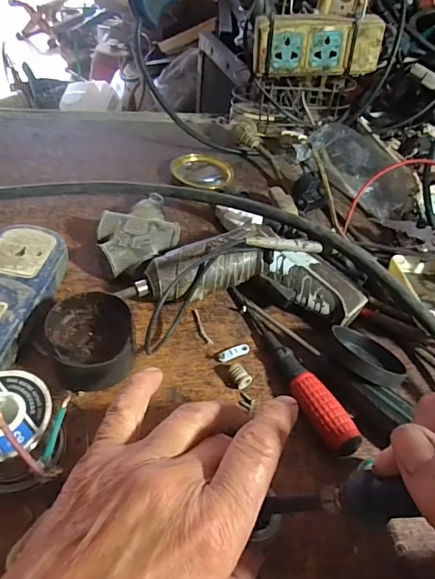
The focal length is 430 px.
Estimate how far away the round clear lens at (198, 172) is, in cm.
46.5
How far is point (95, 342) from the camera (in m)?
0.278
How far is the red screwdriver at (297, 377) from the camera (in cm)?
31.5
